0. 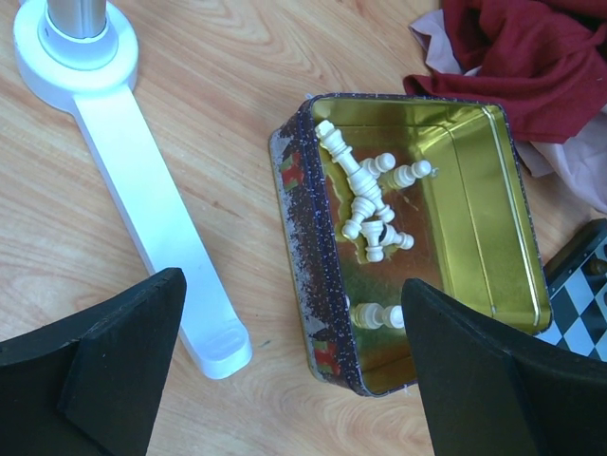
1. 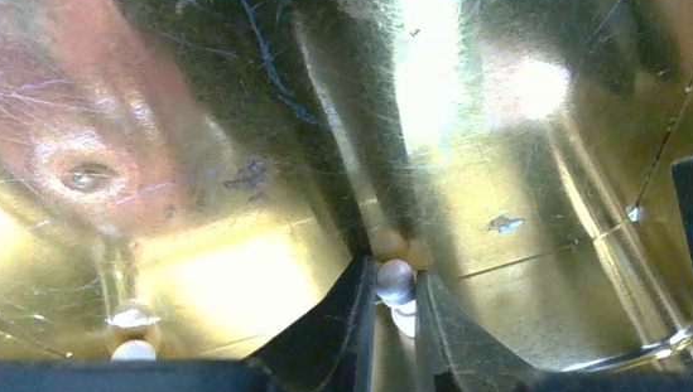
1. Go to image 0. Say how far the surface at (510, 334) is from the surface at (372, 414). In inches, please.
8.1in
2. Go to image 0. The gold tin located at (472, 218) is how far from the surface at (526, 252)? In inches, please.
2.0in
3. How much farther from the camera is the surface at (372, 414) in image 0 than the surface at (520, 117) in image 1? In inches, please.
6.6in
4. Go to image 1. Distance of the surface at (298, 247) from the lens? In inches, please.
5.3in
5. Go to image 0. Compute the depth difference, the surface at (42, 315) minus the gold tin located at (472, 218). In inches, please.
-5.3in
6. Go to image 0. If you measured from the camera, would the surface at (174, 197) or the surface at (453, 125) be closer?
the surface at (174, 197)
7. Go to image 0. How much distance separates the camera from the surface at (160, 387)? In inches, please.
4.9in
